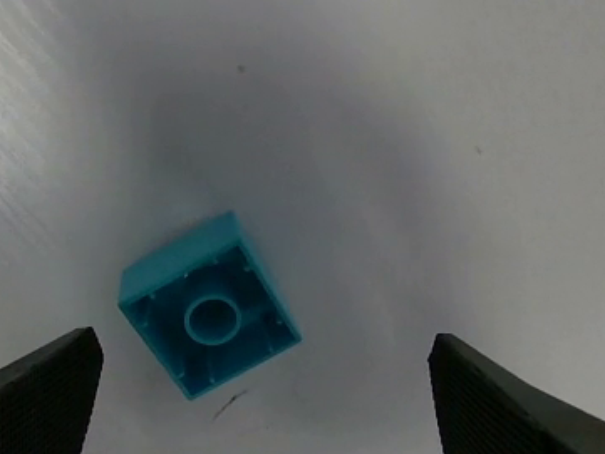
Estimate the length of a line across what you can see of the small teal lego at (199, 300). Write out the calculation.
Real span: about 3.4 cm
Edges: (168, 245), (239, 372)
Span in the image = sqrt((239 - 168)^2 + (372 - 245)^2) = 145 px
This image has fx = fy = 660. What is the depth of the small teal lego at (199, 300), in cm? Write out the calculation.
Distance = focal length * real span / span in the image = 660 * 3.4 / 145 = 15.5 cm
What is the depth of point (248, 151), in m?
0.15
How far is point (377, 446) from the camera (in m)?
0.20
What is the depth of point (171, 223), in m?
0.16
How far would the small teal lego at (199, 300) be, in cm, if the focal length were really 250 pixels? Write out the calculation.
Distance = focal length * real span / span in the image = 250 * 3.4 / 145 = 5.9 cm
